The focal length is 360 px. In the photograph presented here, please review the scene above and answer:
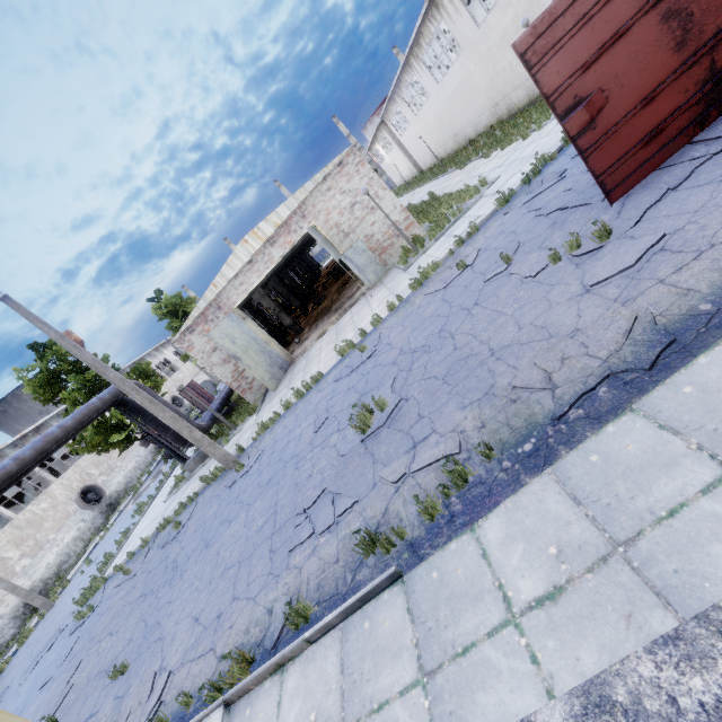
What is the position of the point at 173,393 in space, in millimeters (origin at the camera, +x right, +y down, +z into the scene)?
(-25674, 4395, 49344)

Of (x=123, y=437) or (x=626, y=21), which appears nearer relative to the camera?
(x=626, y=21)

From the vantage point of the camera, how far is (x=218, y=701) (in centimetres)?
470

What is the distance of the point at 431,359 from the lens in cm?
744

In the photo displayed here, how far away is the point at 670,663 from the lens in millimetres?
2166

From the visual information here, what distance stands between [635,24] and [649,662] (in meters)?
7.86

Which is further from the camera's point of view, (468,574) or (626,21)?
(626,21)

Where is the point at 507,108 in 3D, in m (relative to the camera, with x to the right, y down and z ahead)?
(9.10, -15.70, 22.48)

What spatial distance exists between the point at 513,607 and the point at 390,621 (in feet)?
4.65

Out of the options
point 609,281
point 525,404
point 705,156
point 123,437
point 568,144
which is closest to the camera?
point 525,404

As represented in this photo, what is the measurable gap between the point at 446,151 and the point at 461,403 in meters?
36.5

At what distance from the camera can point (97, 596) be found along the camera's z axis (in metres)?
14.5

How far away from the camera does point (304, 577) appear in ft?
17.9

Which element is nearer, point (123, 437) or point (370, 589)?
point (370, 589)

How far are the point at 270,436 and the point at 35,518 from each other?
2774cm

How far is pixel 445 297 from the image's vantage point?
9.38 meters

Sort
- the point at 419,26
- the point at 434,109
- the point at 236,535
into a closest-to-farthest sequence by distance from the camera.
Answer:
the point at 236,535
the point at 419,26
the point at 434,109

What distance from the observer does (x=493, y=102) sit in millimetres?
23078

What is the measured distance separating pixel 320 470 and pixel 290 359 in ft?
38.4

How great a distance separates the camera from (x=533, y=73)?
18.2 feet

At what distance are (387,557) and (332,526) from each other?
5.23ft

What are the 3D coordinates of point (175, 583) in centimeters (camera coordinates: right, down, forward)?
(-471, 566, 917)

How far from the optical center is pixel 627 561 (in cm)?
269
